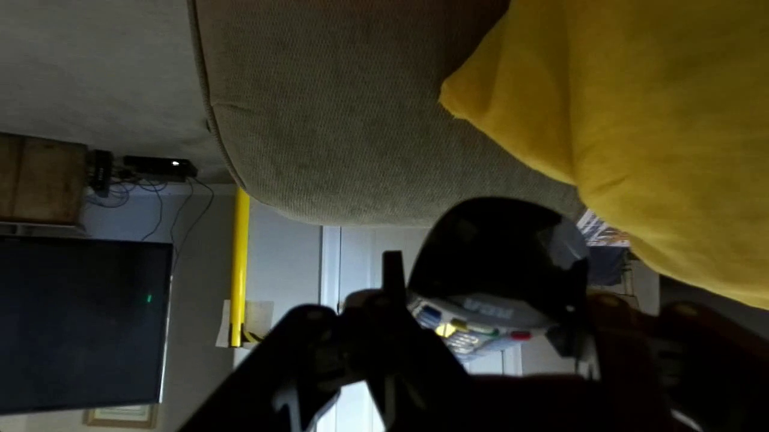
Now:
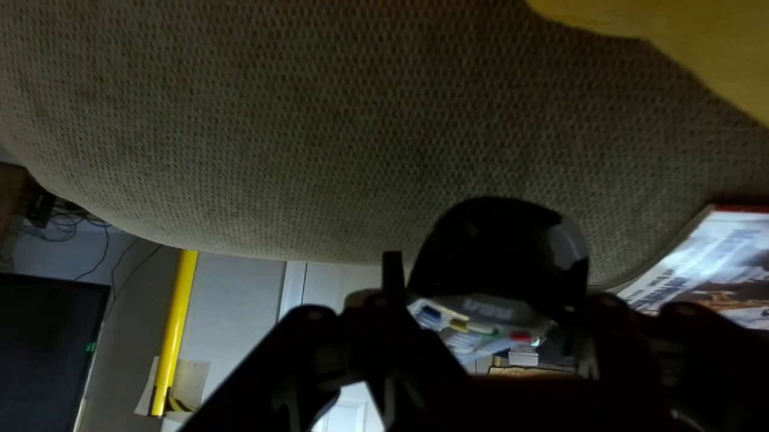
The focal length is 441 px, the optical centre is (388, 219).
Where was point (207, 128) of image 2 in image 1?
[356, 175]
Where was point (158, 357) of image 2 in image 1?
[229, 300]
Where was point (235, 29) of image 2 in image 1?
[373, 139]
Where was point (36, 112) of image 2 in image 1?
[273, 171]
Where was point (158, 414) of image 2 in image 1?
[237, 345]
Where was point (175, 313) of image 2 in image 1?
[239, 263]
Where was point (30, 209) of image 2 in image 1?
[94, 181]
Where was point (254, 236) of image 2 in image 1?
[366, 217]
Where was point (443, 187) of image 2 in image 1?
[465, 192]
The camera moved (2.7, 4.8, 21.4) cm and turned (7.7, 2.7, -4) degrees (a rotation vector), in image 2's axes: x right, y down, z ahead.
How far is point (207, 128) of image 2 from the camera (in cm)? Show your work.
Same point in image 1: (356, 175)
Lens distortion: small
Without the rotation = (356, 175) rotated by (-7.7, -2.7, 4) degrees = (336, 231)
Disparity in x = 336 - 207 = 129 px
Pixels from centre = 336 - 388 = -52 px
Depth = (focal length · move right - pixels from centre · move ahead) / disparity = (441 · 2.7 - (-52) · 21.4) / 129 = (1190.7 - (-1112.8)) / 129 = 2303.5 / 129 = 17.9 cm
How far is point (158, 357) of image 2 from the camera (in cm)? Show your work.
Same point in image 1: (229, 300)
Lens distortion: small
Without the rotation = (229, 300) rotated by (-7.7, -2.7, 4) degrees = (192, 353)
Disparity in x = 192 - 158 = 34 px
Pixels from centre = 192 - 388 = -196 px
Depth = (focal length · move right - pixels from centre · move ahead) / disparity = (441 · 2.7 - (-196) · 21.4) / 34 = (1190.7 - (-4194.4)) / 34 = 5385.1 / 34 = 158.4 cm
